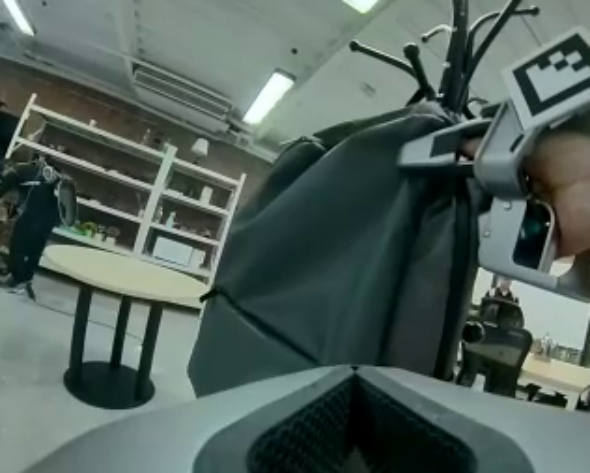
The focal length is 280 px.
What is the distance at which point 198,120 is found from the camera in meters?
3.697

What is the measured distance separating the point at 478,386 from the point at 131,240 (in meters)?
3.907

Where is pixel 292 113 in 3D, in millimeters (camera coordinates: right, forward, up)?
(-64, 3350, 1527)

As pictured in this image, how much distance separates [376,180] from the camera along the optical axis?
205 mm

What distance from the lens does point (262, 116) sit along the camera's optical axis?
2.886 metres

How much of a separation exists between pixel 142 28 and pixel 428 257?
3537 millimetres

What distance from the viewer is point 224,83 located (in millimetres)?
3072

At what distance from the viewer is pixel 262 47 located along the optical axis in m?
2.332

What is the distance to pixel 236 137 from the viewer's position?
12.754 feet

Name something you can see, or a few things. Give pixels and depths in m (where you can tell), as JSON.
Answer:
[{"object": "rack", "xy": [463, 40], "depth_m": 0.355}, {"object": "bag", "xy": [338, 268]}]

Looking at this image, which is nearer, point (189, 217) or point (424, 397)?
point (424, 397)

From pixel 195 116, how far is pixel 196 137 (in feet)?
0.917

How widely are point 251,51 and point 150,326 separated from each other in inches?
96.26

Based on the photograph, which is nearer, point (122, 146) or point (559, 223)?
point (559, 223)

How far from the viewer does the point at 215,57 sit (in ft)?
8.673

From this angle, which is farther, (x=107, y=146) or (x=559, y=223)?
(x=107, y=146)

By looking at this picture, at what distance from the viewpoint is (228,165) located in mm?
3935

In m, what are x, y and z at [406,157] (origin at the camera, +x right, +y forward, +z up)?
(0.082, 0.196, 0.060)
